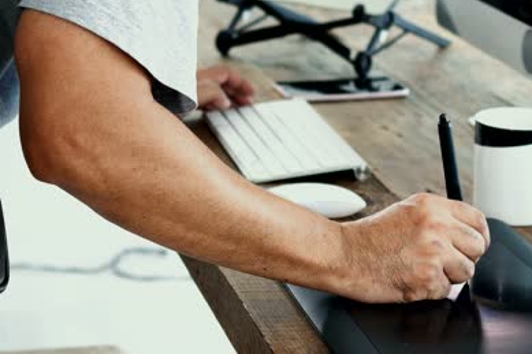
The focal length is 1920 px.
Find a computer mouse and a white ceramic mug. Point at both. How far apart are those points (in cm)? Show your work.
Computer mouse: pixel (322, 198), depth ~ 180.3 cm
White ceramic mug: pixel (521, 166), depth ~ 178.7 cm
Gap across the image ~ 18.9 cm
Depth gap = 180.3 - 178.7 = 1.6 cm
Total distance = sqrt(gap across the image**2 + depth gap**2) = sqrt(18.9**2 + 1.6**2) = 19.0 cm
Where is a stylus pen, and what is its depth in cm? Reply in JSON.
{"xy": [449, 159], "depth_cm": 170.7}
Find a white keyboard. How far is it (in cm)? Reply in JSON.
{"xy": [282, 141], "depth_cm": 200.9}
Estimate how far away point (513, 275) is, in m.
1.678
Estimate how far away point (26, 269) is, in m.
2.878
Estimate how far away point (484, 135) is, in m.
1.803
